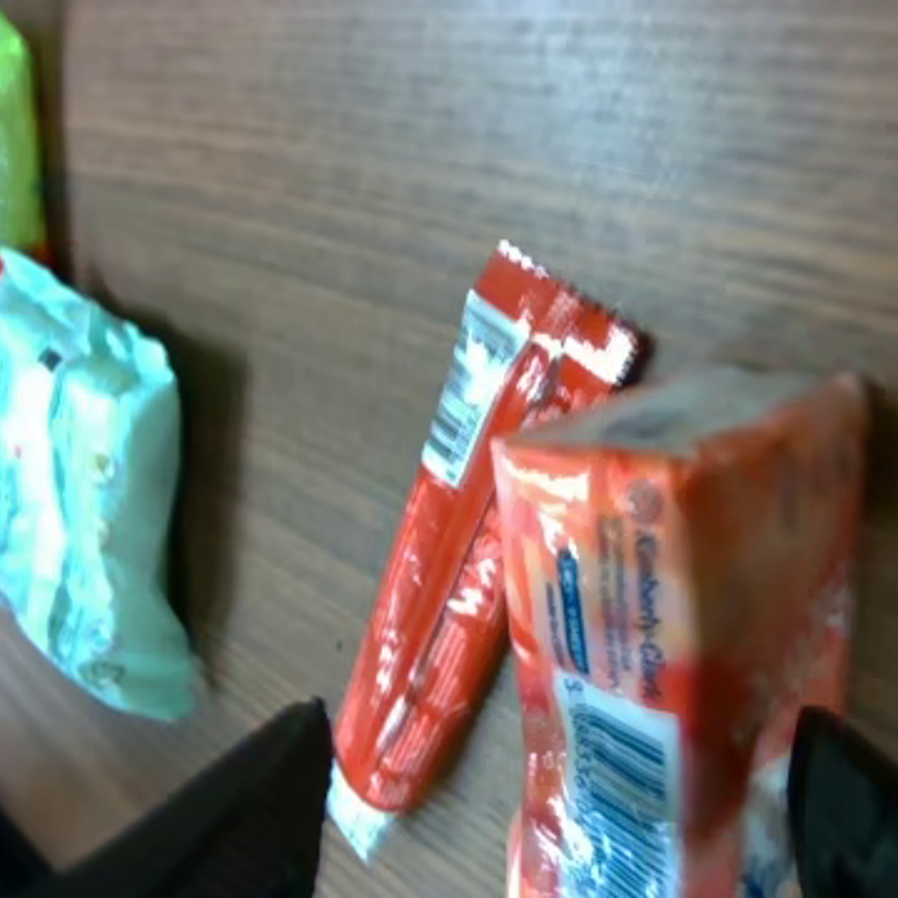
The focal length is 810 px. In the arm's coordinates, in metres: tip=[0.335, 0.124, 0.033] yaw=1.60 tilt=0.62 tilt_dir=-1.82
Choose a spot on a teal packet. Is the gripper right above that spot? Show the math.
Teal packet: pixel (81, 385)
Spot straight below the gripper: (556, 743)
Offset right in the picture ≈ -0.160 m
Offset up in the picture ≈ 0.020 m
Picture right, in the arm's axes = (cos(yaw), sin(yaw)) = (cos(1.60), sin(1.60)) = (-0.029, 1.000)
Picture up, in the arm's axes = (-sin(yaw), cos(yaw)) = (-1.000, -0.029)
Move = offset right · picture right + offset up · picture up = -0.160 · (-0.029, 1.000) + 0.020 · (-1.000, -0.029) = (-0.015, -0.161) m
New position = tip + move = (0.335, 0.124) + (-0.015, -0.161) = (0.320, -0.037) m
Length of the move = √((-0.015)² + (-0.161)²) = 0.162 m
Lined up (within 0.02 m)? 0.162 ≥ 0.02, so no
